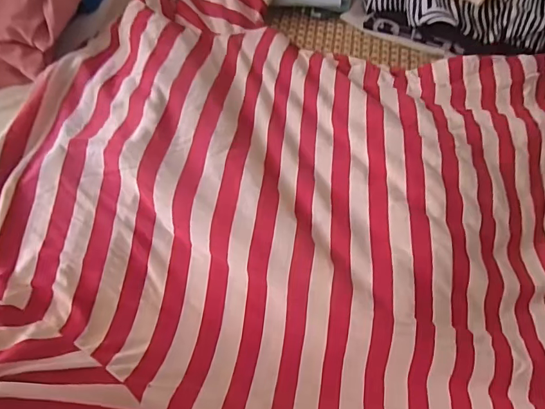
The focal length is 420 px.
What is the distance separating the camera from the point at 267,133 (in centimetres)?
52.2

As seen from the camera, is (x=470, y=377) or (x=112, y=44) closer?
(x=470, y=377)

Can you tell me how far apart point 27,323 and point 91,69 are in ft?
1.128

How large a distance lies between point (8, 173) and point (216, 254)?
9.97 inches

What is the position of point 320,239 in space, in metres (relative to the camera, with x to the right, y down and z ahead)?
(0.051, 0.039, 0.435)

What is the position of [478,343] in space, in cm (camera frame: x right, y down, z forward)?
(20.5, 13.9, 39.6)

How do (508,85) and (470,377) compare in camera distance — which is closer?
(470,377)

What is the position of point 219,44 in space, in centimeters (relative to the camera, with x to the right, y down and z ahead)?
(-7.3, -22.2, 61.0)

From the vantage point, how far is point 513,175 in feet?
1.575

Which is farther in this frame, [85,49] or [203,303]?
[85,49]

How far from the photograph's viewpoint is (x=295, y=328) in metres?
0.418

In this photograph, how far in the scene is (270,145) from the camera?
1.680 ft

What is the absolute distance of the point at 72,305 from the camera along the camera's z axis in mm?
402

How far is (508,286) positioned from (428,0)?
38.7 centimetres

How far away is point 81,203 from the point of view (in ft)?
1.529

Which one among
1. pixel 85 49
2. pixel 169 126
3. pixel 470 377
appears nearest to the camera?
pixel 470 377

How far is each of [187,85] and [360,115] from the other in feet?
0.715

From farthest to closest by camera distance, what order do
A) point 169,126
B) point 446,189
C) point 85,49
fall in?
point 85,49
point 169,126
point 446,189

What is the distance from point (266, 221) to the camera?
0.444 meters

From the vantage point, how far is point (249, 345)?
41.7 cm

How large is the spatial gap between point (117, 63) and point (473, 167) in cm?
47.2

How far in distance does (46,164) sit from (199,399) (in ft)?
1.039

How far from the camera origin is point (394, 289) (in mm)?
408
